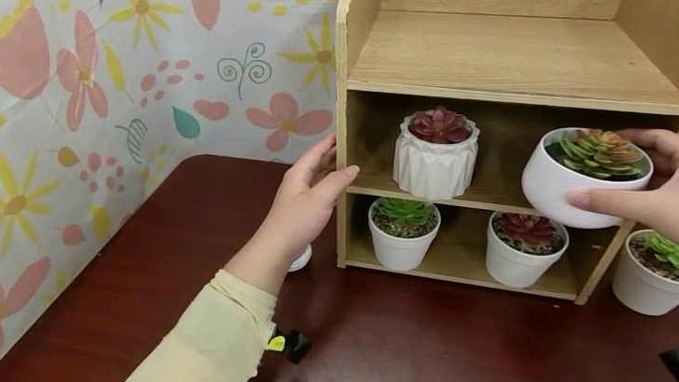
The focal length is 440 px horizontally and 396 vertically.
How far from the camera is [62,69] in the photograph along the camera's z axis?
471 millimetres

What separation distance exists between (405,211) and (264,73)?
346mm

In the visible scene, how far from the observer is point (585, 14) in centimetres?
55.7

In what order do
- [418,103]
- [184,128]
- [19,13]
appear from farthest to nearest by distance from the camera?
[184,128] → [418,103] → [19,13]

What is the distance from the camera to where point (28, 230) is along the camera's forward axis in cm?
47.6

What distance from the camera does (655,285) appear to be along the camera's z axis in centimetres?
53.9

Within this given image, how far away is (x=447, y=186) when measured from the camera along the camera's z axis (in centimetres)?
48.5

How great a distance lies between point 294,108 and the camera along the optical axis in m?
0.752

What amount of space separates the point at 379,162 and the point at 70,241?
1.347 feet

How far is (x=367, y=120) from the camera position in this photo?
2.035 feet

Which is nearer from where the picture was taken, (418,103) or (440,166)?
(440,166)

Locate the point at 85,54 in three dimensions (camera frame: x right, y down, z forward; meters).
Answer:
(-0.308, -0.185, 0.522)

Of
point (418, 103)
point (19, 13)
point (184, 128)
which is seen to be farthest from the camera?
point (184, 128)

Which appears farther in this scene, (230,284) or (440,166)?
(440,166)

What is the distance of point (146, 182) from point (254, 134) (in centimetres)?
21.0

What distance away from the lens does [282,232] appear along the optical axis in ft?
1.378

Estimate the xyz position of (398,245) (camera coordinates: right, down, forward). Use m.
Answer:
(0.074, 0.075, 0.569)

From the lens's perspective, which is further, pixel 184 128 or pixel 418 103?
pixel 184 128

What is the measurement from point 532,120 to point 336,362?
1.472ft

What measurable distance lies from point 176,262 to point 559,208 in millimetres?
501

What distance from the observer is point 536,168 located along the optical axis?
0.415 m

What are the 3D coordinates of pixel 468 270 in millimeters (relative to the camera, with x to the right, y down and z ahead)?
(177, 120, 624)

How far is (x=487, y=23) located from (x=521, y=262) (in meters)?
0.338
